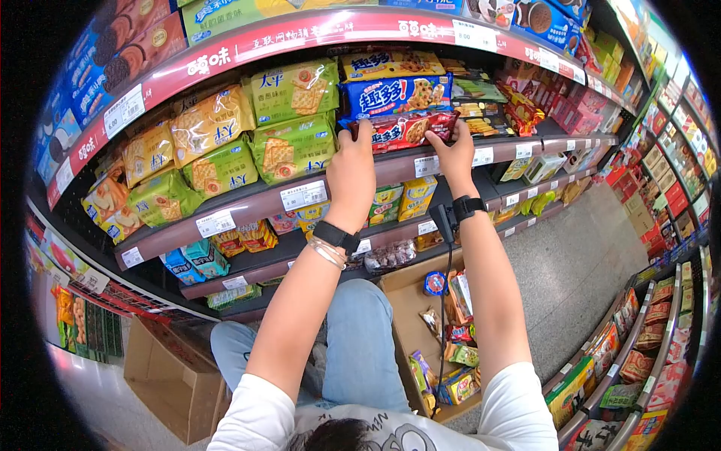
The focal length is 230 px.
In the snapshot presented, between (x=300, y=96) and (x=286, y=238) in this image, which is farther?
(x=286, y=238)

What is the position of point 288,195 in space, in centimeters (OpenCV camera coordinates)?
(-15.0, -5.1, 37.3)

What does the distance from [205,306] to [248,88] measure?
2.757 feet

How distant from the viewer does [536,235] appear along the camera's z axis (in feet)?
3.90

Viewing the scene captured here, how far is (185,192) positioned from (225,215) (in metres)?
0.09

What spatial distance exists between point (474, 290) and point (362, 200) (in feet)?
0.70

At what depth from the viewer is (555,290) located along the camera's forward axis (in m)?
1.02

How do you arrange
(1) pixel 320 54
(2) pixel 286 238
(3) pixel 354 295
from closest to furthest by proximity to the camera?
(1) pixel 320 54 < (3) pixel 354 295 < (2) pixel 286 238

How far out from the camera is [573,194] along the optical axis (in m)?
1.10

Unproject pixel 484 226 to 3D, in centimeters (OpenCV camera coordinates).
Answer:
(16.2, 0.2, 32.2)

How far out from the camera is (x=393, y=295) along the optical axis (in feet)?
3.38

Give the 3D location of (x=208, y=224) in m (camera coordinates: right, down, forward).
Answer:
(-0.306, -0.002, 0.340)

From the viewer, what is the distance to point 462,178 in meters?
0.35

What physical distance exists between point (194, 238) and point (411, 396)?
761 millimetres

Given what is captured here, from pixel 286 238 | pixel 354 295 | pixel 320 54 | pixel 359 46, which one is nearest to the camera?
pixel 320 54

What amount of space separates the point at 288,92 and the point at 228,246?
48.6cm

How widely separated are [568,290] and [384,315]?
127.9 cm

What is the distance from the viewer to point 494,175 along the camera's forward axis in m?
0.80

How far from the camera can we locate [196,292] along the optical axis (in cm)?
54.7

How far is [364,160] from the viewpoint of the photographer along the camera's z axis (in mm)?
305

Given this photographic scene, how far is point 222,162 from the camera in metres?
0.31

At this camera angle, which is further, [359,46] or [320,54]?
[359,46]
